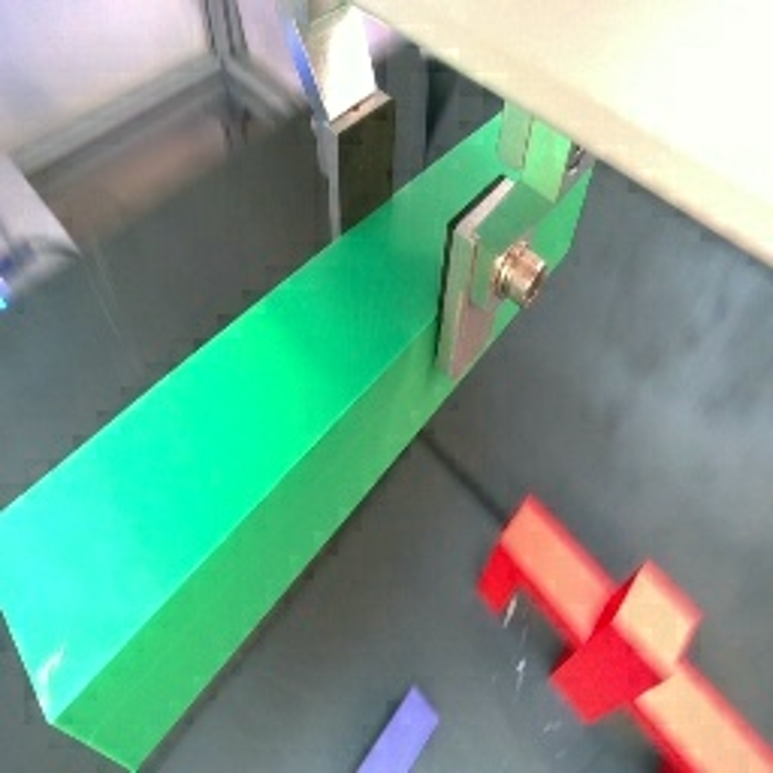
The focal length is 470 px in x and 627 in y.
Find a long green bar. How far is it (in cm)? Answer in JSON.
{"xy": [134, 572], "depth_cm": 10.2}
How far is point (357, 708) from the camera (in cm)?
30.4
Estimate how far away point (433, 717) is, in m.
0.28
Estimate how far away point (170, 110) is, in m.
0.68
